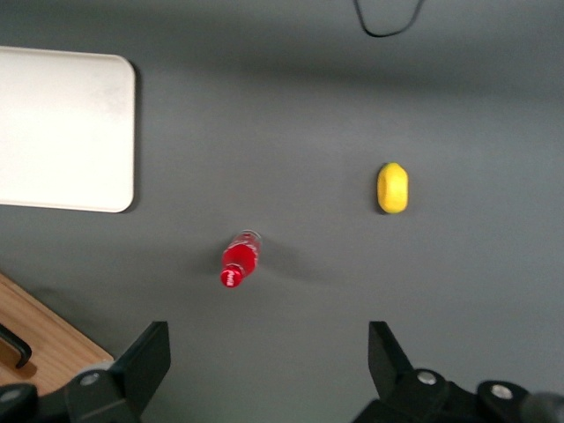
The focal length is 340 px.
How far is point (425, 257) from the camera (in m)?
0.628
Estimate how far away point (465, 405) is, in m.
0.092
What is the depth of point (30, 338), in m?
0.568
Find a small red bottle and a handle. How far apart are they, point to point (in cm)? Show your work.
Small red bottle: at (240, 260), depth ~ 47.7 cm
Handle: at (14, 341), depth ~ 51.2 cm
Offset across the image ~ 37.2 cm
Depth offset = 51.2 - 47.7 = 3.5 cm
Straight-line distance = sqrt(offset across the image**2 + depth offset**2) = sqrt(37.2**2 + 3.5**2) = 37.4 cm
